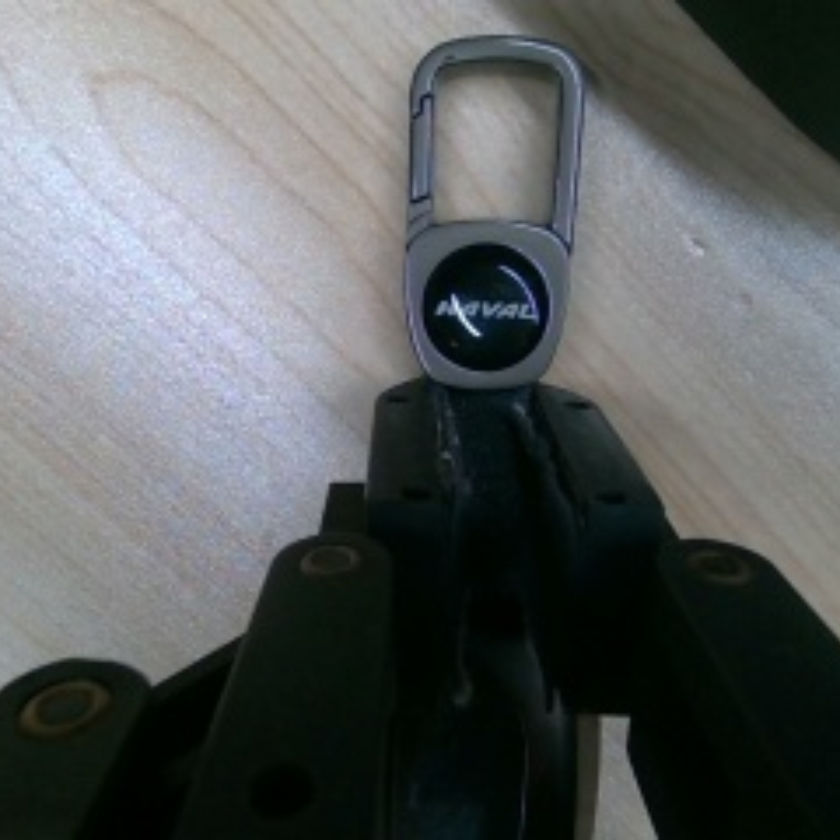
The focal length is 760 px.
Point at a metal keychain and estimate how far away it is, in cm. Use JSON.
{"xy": [484, 267], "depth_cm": 7.9}
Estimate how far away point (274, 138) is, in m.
0.10
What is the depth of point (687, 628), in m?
0.06
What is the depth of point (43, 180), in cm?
10.1
